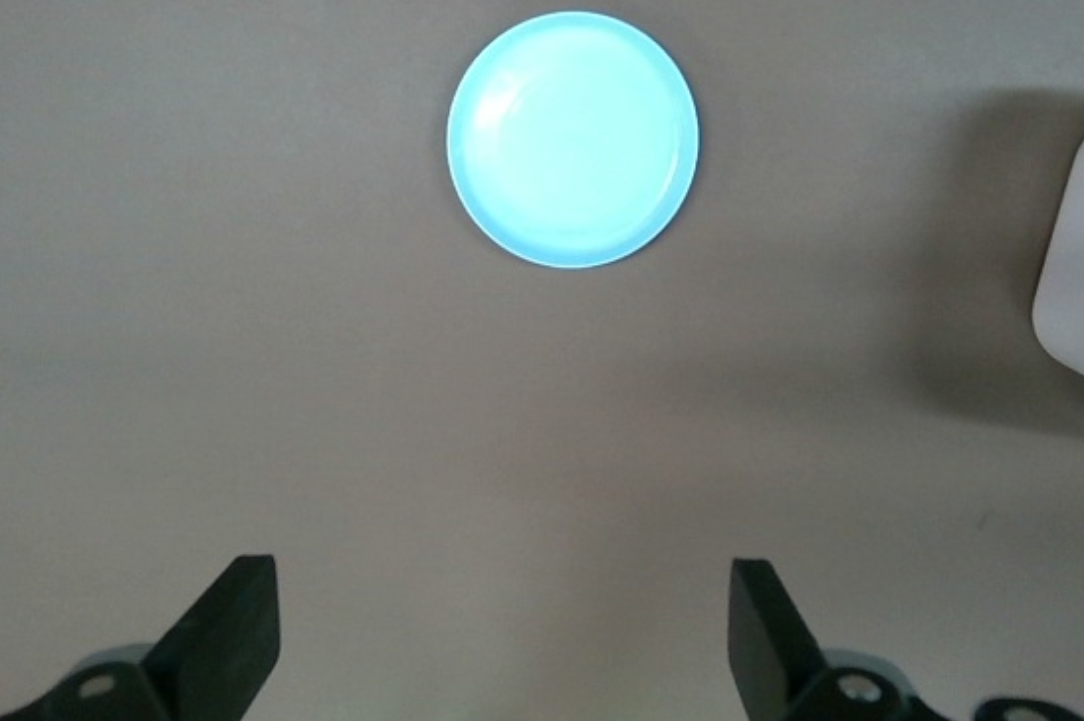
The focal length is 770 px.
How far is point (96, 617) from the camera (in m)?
0.68
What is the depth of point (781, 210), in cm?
58.4
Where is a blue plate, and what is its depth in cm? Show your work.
Location: (573, 123)
Edge pixels: (573, 12), (573, 266)
Size in pixels = 266 − 12 = 254 px
Physical size ≈ 18.4 cm
Distance = focal length × physical size / size in pixels = 770 × 18.4 / 254 = 55.8 cm
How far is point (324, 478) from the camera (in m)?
0.65
